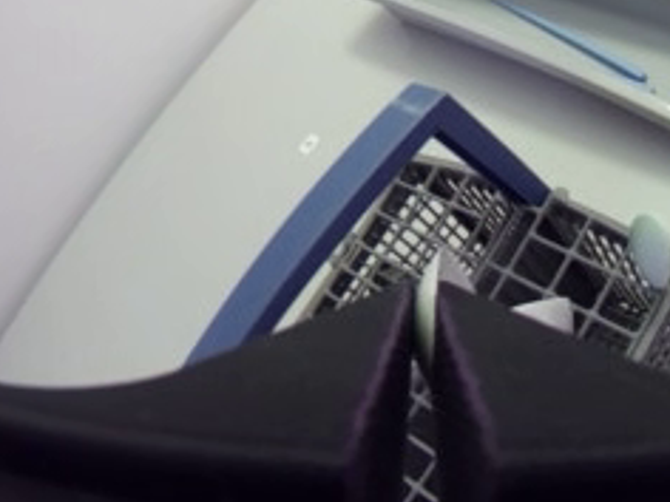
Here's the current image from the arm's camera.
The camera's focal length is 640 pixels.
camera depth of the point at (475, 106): 18.0 in
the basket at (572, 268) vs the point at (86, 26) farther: the point at (86, 26)
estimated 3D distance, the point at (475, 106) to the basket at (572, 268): 9.8 in
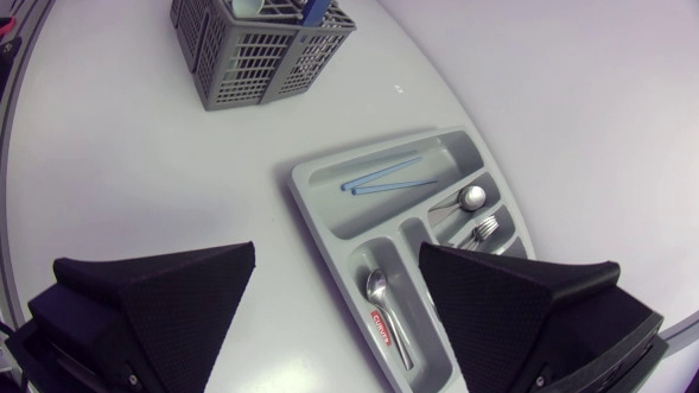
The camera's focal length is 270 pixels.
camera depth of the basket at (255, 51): 8.2 in
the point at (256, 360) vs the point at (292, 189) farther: the point at (292, 189)
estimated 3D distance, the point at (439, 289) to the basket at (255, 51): 9.2 in
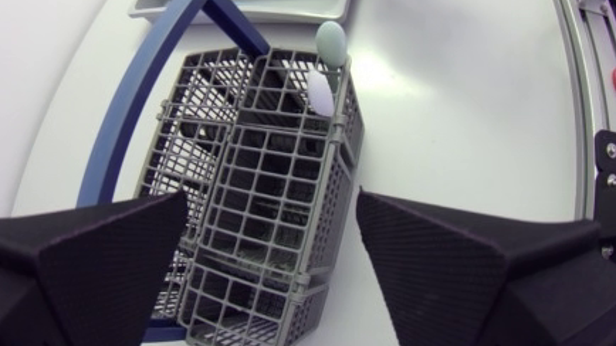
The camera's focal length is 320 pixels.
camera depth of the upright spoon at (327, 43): 7.8 in
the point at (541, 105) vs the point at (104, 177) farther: the point at (541, 105)
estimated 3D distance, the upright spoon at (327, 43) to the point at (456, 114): 6.9 in
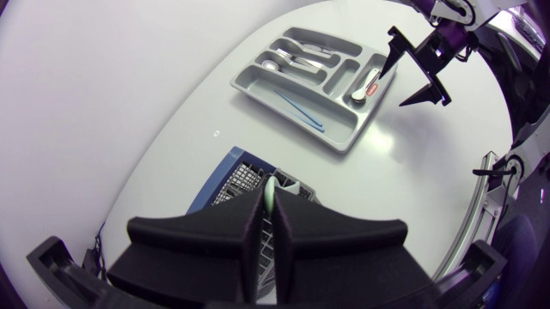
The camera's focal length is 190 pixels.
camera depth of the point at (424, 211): 9.6 in
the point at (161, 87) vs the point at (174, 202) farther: the point at (161, 87)
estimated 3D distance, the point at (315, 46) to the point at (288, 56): 3.6 in
